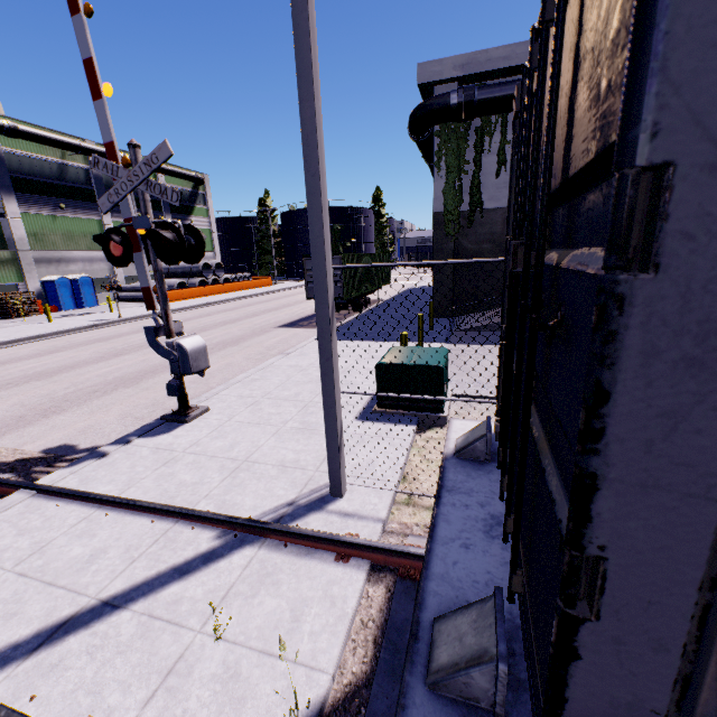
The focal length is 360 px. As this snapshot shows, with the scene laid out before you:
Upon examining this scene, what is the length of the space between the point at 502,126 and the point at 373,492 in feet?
54.9

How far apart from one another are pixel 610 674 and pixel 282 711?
2.75 meters

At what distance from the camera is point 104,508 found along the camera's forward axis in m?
4.81

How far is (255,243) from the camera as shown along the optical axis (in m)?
68.3

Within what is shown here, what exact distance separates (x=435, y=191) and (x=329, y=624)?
1691 centimetres

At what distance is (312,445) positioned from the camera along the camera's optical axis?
6172mm

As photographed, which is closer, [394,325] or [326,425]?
[326,425]

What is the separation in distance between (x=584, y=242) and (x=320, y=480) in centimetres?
482

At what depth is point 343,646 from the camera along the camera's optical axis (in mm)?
2982

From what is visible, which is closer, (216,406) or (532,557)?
(532,557)

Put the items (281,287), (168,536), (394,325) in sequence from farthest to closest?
(281,287), (394,325), (168,536)

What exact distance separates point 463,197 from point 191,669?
17.9 meters

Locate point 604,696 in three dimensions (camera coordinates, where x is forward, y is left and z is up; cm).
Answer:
(79, -54, -75)

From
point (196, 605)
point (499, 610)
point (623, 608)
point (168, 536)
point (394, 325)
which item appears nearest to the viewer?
point (623, 608)

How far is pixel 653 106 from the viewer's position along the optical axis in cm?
51

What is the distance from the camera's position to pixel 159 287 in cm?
685

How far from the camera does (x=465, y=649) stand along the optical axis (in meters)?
1.35

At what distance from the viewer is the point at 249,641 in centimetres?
302

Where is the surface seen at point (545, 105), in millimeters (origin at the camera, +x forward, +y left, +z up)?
(1507, -784, 1062)

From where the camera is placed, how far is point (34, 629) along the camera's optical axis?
322 centimetres

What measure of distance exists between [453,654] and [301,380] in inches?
331

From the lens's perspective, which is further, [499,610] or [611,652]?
[499,610]

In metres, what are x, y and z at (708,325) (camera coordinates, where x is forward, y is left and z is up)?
(0.56, -0.54, 0.05)
